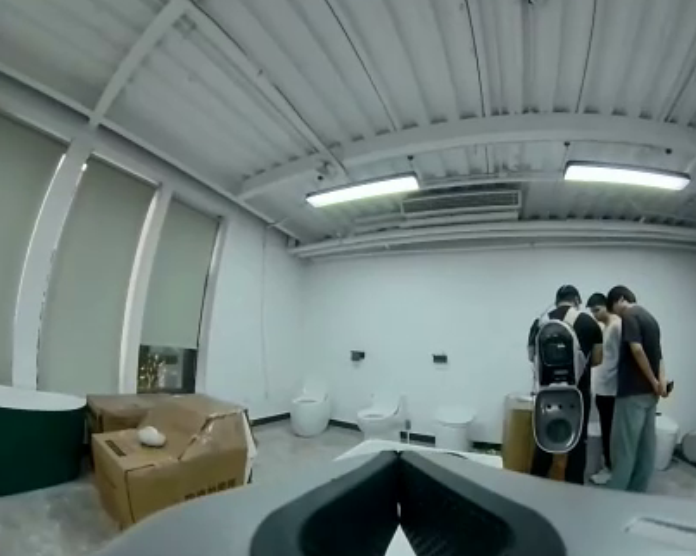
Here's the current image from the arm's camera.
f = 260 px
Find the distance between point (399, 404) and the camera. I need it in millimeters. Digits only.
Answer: 2721
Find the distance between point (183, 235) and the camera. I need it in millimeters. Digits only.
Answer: 2863
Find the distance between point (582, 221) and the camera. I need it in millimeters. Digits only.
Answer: 2198
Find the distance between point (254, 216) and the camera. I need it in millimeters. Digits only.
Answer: 3625
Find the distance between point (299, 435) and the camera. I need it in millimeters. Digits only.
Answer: 2916
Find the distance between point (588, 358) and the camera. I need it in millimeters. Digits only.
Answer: 1235
